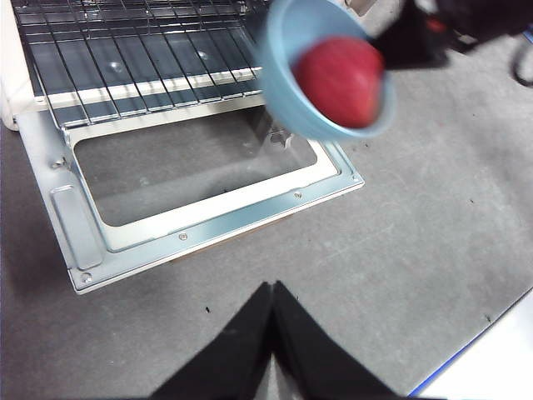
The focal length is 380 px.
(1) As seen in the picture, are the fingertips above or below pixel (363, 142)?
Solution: below
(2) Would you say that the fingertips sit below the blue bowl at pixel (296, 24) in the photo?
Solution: yes
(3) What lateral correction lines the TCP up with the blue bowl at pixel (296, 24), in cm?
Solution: right: 1.8 cm
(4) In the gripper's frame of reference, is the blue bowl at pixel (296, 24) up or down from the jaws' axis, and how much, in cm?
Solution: up: 9.6 cm
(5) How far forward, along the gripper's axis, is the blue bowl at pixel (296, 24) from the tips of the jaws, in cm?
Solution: 21.8 cm
